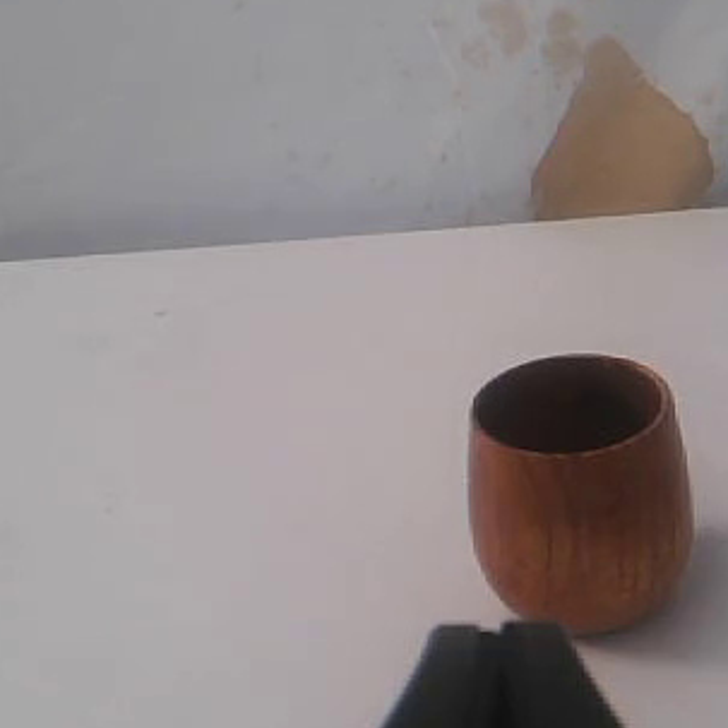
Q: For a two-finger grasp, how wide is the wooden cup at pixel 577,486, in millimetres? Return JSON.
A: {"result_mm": 72}
